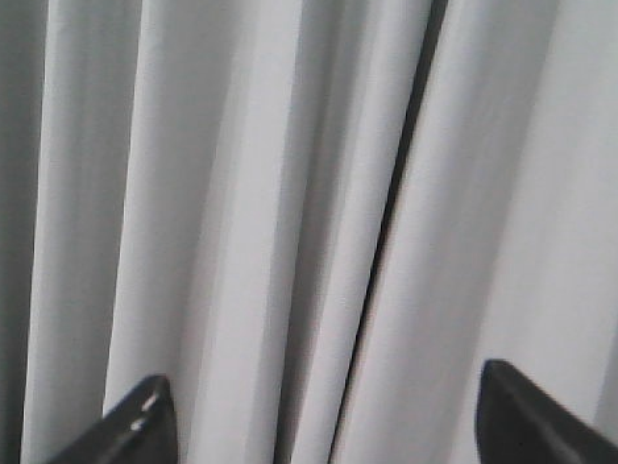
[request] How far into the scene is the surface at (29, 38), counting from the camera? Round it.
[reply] around 26 inches
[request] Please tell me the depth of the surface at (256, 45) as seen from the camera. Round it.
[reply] around 24 inches
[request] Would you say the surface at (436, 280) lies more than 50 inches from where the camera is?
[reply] no
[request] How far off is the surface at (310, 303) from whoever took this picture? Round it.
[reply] around 26 inches
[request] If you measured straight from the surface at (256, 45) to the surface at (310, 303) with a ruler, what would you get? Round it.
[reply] around 10 inches
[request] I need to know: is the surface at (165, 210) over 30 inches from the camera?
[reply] no
